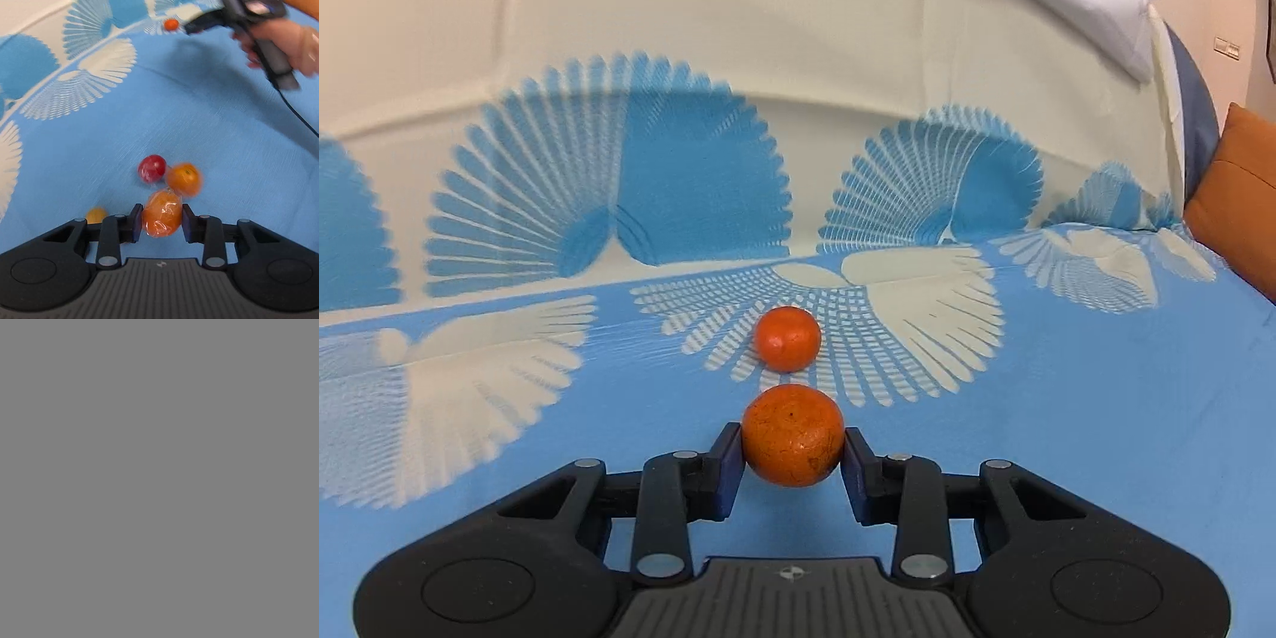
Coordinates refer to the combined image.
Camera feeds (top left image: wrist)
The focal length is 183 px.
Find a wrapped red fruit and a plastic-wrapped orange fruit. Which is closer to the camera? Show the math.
Wrapped red fruit: pixel (152, 168), depth ≈ 18.8 cm
Plastic-wrapped orange fruit: pixel (162, 215), depth ≈ 13.0 cm
Compare the depths: 13.0 < 18.8
Closer: plastic-wrapped orange fruit
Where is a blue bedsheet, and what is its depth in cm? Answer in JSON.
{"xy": [229, 137], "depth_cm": 21.7}
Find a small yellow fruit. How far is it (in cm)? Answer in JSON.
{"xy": [95, 215], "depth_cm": 17.8}
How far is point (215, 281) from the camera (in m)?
0.049
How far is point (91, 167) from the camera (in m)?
0.219
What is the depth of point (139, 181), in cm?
20.5
